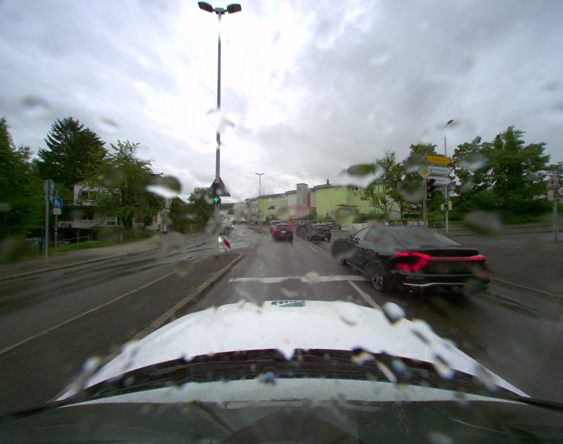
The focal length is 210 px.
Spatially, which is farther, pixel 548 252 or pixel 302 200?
pixel 302 200

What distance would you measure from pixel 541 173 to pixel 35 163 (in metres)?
54.8

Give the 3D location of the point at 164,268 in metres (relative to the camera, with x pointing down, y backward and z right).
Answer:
(1.65, -7.44, -4.26)

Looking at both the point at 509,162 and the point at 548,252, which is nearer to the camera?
the point at 548,252

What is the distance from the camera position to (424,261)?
3602 millimetres

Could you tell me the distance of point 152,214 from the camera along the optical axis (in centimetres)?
2554

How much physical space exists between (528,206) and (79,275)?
182 ft

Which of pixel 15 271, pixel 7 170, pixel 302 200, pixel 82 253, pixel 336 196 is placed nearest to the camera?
pixel 15 271

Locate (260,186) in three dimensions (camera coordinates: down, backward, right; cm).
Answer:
(-625, -3848, -462)

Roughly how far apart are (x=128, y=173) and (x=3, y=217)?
15.6 m

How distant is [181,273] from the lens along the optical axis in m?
5.89

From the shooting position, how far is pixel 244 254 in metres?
9.94

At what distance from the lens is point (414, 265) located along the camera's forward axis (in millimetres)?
3580

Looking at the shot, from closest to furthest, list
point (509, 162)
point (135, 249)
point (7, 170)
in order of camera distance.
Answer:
1. point (7, 170)
2. point (135, 249)
3. point (509, 162)

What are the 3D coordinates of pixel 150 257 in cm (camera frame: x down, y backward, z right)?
(175, -1014, -650)

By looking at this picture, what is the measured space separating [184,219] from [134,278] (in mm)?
27232

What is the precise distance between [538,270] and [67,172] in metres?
52.0

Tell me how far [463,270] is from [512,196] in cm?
4153

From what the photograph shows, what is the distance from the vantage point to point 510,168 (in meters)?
34.3

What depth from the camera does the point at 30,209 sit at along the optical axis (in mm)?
9417

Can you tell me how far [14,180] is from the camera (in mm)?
9289

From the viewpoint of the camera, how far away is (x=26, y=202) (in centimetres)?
921

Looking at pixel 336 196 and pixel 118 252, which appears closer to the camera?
pixel 118 252
